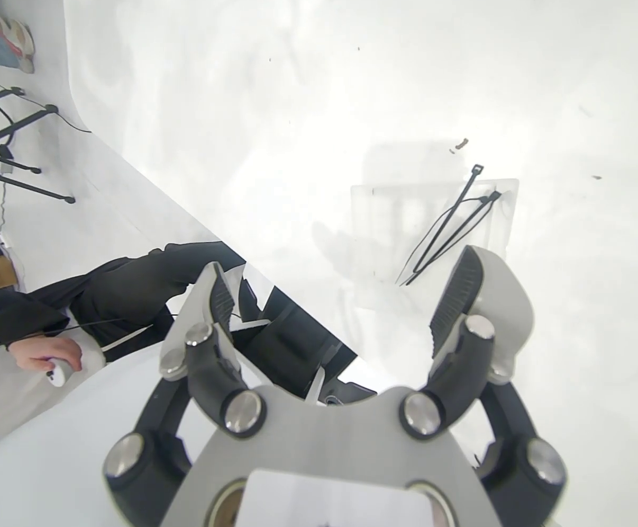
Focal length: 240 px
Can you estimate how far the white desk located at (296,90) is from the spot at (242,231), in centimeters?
roughly 15.0 centimeters
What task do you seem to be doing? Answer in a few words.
Handling black cable ties
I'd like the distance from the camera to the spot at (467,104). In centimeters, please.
It's about 13.7 centimeters away.
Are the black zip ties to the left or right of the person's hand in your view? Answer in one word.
Right
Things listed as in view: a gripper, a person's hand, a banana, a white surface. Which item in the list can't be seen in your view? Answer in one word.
Banana
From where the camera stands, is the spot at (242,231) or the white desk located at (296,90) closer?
It's the white desk located at (296,90).
